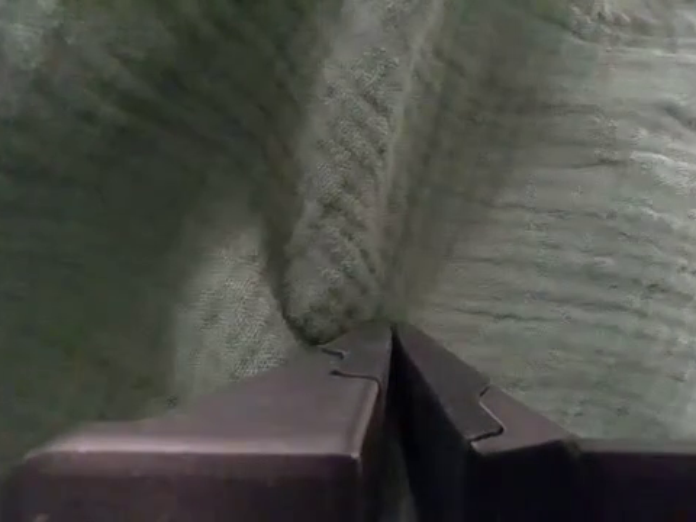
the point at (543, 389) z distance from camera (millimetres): 117
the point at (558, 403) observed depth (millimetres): 118
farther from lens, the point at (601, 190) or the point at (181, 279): point at (601, 190)
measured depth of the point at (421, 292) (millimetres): 115
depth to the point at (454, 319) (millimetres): 115
